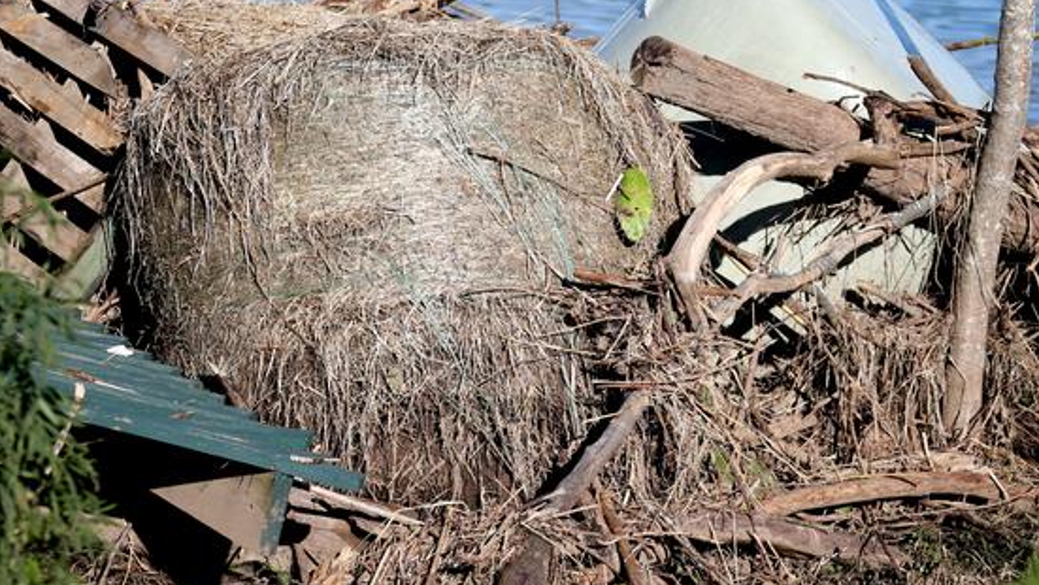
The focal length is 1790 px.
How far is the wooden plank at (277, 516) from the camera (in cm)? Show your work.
Opposite edges: (282, 473), (265, 559)
Real size ~ 25.9 cm
Apparent size = sqrt((282 - 265)**2 + (559 - 473)**2) = 88 px
Depth = focal length * real size / apparent size = 1790 * 25.9 / 88 = 526.8 cm
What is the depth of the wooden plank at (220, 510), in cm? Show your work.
Opposite edges: (161, 486), (268, 555)
Real size ~ 38.4 cm
Apparent size = sqrt((268 - 161)**2 + (555 - 486)**2) = 127 px
Depth = focal length * real size / apparent size = 1790 * 38.4 / 127 = 541.2 cm
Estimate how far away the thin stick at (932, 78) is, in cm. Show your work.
Opposite edges: (910, 55), (950, 104)
Real size ~ 26.1 cm
Apparent size = sqrt((950 - 910)**2 + (104 - 55)**2) = 63 px
Depth = focal length * real size / apparent size = 1790 * 26.1 / 63 = 741.6 cm
